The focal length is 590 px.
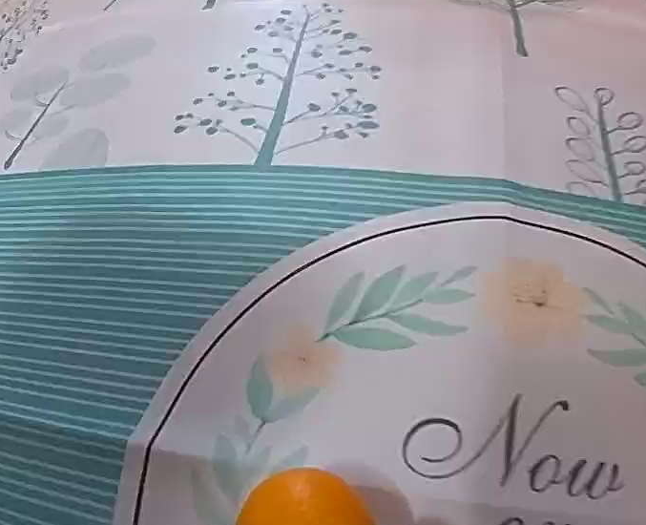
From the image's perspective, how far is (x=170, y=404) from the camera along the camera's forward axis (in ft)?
0.517

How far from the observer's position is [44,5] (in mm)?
370

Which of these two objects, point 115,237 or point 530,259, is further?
point 115,237

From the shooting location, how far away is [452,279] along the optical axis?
17.2cm

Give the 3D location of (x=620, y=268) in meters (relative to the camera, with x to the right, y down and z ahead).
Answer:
(0.094, -0.002, 0.169)

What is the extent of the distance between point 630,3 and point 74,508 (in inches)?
14.08

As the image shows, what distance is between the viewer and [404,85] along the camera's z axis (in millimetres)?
236

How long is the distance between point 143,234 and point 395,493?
0.124m

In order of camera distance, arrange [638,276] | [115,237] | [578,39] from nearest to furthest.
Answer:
[638,276] < [115,237] < [578,39]

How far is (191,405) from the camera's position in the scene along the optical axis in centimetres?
15.7

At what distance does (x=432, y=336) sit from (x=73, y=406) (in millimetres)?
108

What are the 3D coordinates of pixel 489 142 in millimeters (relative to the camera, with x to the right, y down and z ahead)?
(61, -46, 209)

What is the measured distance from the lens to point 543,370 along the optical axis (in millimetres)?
151

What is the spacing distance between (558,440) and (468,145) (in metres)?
0.114

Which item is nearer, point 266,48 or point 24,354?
point 24,354

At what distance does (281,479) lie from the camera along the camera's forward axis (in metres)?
0.115

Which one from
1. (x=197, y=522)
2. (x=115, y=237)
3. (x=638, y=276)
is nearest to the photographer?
(x=197, y=522)

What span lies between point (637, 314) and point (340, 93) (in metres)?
0.144

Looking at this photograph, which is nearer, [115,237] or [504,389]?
[504,389]

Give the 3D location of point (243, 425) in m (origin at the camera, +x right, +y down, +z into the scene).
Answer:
(-0.021, 0.043, 0.151)

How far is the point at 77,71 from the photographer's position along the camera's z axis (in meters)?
0.287

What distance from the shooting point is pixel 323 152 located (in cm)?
21.4

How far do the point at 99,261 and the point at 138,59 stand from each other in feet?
0.448
